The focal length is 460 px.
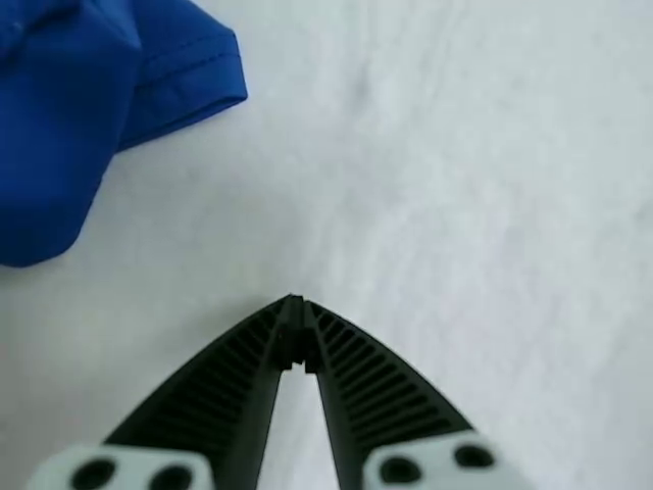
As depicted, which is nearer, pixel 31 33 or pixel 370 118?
pixel 31 33

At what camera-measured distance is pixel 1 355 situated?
0.465 feet

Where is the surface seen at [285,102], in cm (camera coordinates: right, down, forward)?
(-1.2, -4.0, 13.1)

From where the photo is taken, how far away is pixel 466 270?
13.2 centimetres

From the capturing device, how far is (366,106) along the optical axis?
130 mm

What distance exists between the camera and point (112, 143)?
0.377 feet

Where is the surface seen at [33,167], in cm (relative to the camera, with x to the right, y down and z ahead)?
(-6.4, -1.7, 10.2)

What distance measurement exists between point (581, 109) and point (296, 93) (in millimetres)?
79

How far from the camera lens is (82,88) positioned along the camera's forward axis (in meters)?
0.104

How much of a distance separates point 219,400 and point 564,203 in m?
0.104

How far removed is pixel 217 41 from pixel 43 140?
0.051 metres

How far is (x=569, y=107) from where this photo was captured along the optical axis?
12.7 centimetres

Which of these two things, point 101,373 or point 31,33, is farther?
point 101,373

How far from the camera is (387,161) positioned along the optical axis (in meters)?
0.131

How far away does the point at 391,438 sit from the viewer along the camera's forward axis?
0.082m

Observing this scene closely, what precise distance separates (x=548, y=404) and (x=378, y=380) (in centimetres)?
6.7

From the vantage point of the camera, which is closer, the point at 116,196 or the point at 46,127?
the point at 46,127

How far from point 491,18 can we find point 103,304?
0.453 ft

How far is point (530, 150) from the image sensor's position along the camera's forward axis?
0.422ft

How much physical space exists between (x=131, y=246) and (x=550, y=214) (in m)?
0.121

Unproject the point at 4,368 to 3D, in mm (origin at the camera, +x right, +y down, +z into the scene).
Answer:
(-99, 38, 142)
